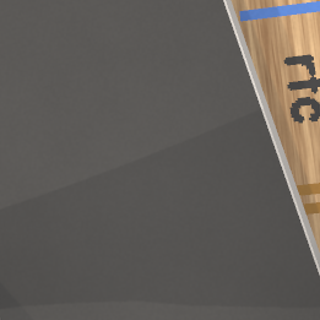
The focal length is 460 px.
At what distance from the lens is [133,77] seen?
9.9 centimetres

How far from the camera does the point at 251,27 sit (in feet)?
0.35

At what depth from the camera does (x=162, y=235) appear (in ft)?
0.32

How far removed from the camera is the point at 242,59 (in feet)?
0.32

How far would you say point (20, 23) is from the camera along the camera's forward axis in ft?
0.33
